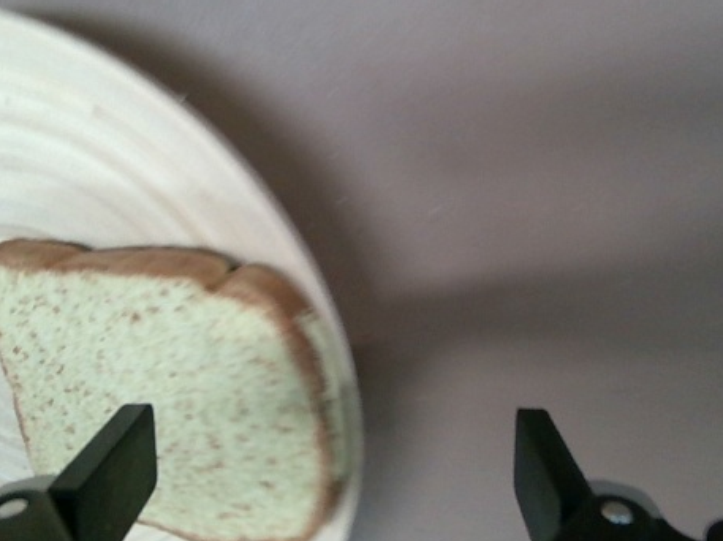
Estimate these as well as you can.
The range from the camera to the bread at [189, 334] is 19 cm.
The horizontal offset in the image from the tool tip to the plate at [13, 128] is 11 cm left.
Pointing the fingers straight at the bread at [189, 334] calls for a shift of 5 cm left and 2 cm up.
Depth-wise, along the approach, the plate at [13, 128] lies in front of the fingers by 5 cm.
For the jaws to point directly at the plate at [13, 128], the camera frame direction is up.
